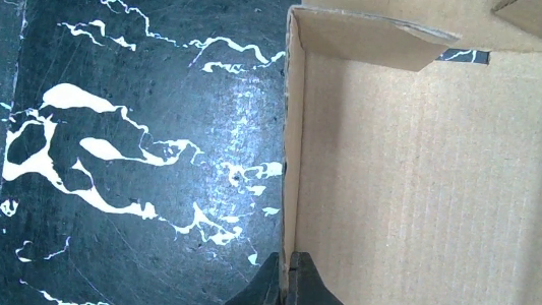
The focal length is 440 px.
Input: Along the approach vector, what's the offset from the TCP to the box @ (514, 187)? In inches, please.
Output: 0.6 inches from the fingertips.
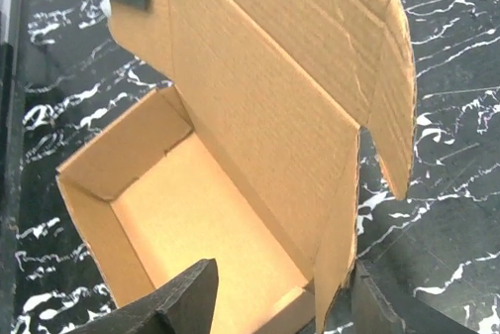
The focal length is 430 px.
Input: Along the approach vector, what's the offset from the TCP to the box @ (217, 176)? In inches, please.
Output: 5.8 inches from the fingertips.
